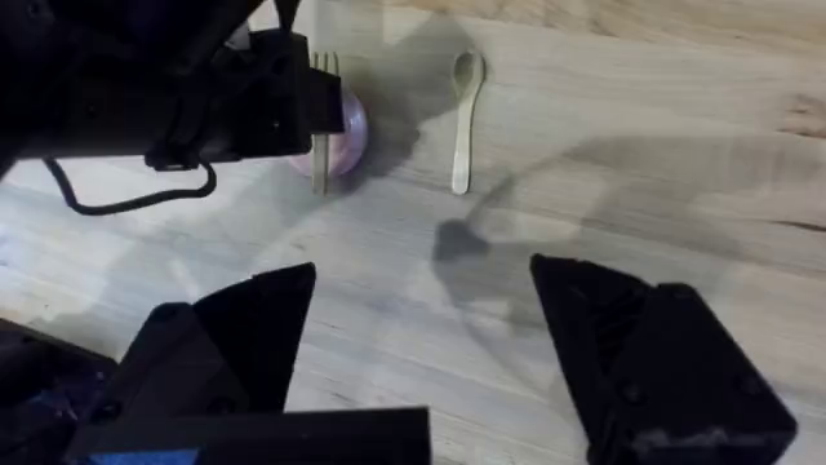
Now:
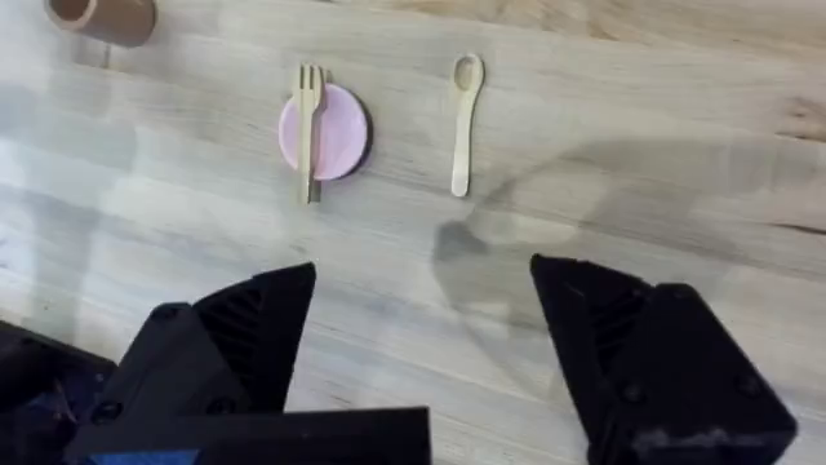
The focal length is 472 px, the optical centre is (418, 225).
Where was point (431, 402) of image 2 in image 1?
[432, 400]
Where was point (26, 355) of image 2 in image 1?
[28, 353]
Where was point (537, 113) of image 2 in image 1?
[538, 110]
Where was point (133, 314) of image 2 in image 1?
[134, 313]
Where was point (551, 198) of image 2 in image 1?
[552, 195]
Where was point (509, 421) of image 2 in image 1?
[510, 419]
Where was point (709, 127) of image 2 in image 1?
[710, 124]
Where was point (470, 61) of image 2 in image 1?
[471, 58]
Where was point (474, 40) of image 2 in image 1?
[475, 37]
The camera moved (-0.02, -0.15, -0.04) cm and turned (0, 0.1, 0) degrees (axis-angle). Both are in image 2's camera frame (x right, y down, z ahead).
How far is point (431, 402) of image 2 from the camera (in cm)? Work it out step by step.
In image 1: (432, 400)
Lens distortion: small
Without the rotation = (432, 400) rotated by (0, -0.1, 0) degrees = (431, 400)
Disparity in y = 400 - 402 = -2 px, too small to triangulate
Depth by eye ≈ 40.4 cm
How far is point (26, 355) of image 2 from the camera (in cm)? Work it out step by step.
In image 1: (28, 353)
Lens distortion: small
Without the rotation = (28, 353) rotated by (0, -0.1, 0) degrees = (27, 353)
Disparity in y = 353 - 355 = -2 px, too small to triangulate
Depth by eye ≈ 48.3 cm
